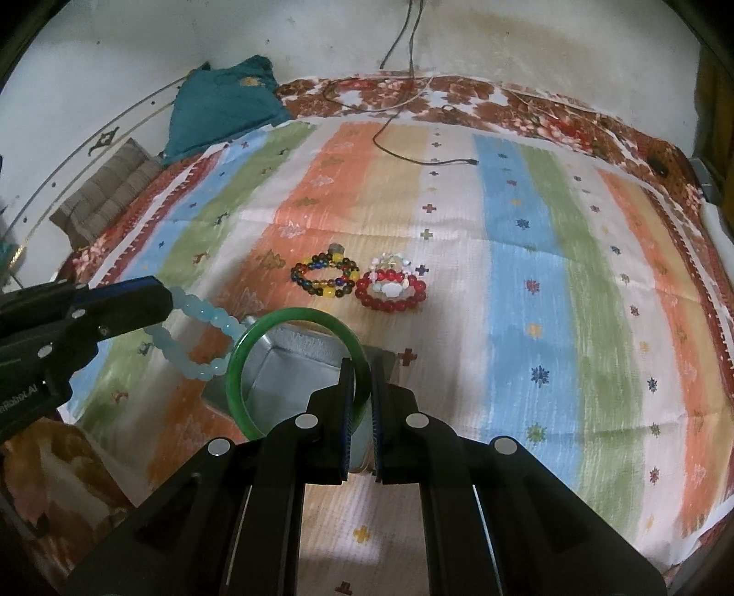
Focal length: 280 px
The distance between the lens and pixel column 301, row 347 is 0.254 metres.
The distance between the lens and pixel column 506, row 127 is 0.579 metres.
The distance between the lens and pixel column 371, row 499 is 0.190 metres.
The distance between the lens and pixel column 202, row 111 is 0.643 metres.
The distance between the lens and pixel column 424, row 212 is 0.389 metres.
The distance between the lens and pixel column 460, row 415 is 0.228 metres.
